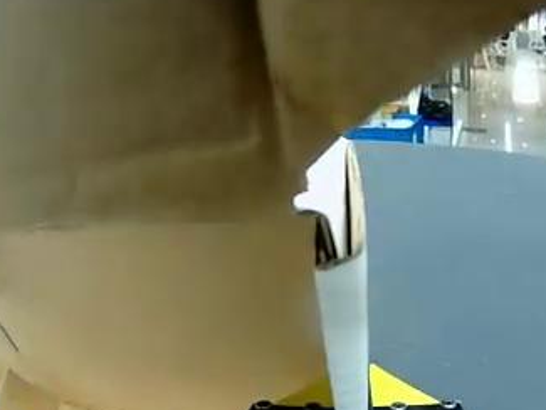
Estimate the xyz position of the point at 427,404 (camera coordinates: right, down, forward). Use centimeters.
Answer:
(3.7, 5.1, 7.3)

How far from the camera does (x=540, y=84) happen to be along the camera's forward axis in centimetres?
323.2

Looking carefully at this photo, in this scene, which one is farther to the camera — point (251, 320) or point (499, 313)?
point (499, 313)

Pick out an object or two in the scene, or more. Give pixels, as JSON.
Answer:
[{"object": "box", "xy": [120, 94]}]

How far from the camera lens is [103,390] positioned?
5.62 inches

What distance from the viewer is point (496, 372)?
15.3 centimetres

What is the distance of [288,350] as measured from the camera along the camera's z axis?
101mm

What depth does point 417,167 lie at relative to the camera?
41.8cm

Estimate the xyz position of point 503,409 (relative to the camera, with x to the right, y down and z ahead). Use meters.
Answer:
(0.115, 0.106, 0.132)

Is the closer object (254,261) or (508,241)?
(254,261)

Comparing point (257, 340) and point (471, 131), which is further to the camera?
point (471, 131)

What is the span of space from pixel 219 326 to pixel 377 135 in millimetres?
2283

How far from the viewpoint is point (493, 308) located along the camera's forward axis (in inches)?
7.69

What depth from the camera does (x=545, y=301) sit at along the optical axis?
183 mm

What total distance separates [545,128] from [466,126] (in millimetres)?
764

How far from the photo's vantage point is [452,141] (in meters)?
2.271

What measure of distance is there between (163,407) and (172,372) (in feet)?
0.107

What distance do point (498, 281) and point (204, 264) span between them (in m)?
0.222
